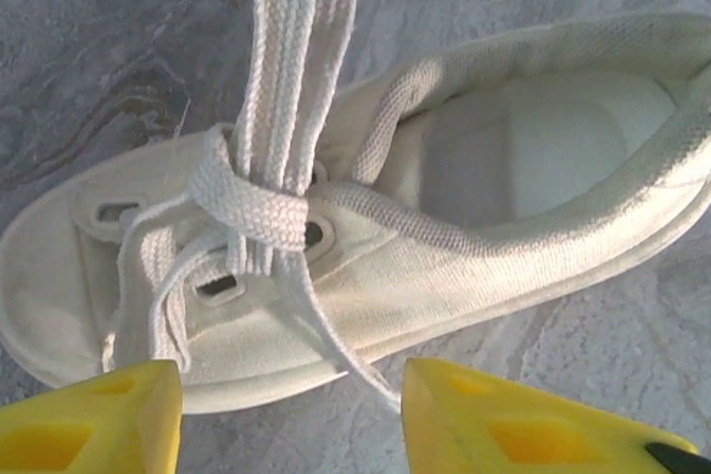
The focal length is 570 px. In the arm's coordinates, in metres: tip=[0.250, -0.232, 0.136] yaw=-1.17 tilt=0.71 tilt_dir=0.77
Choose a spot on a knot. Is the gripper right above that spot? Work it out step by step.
Knot: pixel (267, 216)
Spot straight below the gripper: (367, 354)
Gap right in the picture ≈ -0.012 m
Gap up in the picture ≈ 0.033 m
Picture right, in the arm's axes = (cos(yaw), sin(yaw)) = (cos(-1.17), sin(-1.17)) = (0.390, -0.921)
Picture up, in the arm's axes = (-sin(yaw), cos(yaw)) = (0.921, 0.390)
Move = gap right × picture right + gap up × picture up = -0.012 × (0.390, -0.921) + 0.033 × (0.921, 0.390) = (0.026, 0.024) m
Goal = tip + move = (0.250, -0.232) + (0.026, 0.024) = (0.276, -0.208) m
Length of the move = √(0.026² + 0.024²) = 0.035 m
Lined up (within 0.02 m)? 0.035 ≥ 0.02, so no
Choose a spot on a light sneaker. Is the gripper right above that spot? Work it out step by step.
Light sneaker: pixel (280, 250)
Spot straight below the gripper: (367, 354)
Gap right in the picture ≈ -0.012 m
Gap up in the picture ≈ 0.026 m
Picture right, in the arm's axes = (cos(yaw), sin(yaw)) = (cos(-1.17), sin(-1.17)) = (0.390, -0.921)
Picture up, in the arm's axes = (-sin(yaw), cos(yaw)) = (0.921, 0.390)
Move = gap right × picture right + gap up × picture up = -0.012 × (0.390, -0.921) + 0.026 × (0.921, 0.390) = (0.019, 0.021) m
Goal = tip + move = (0.250, -0.232) + (0.019, 0.021) = (0.269, -0.211) m
Length of the move = √(0.019² + 0.021²) = 0.028 m
Lined up (within 0.02 m)? 0.028 ≥ 0.02, so no
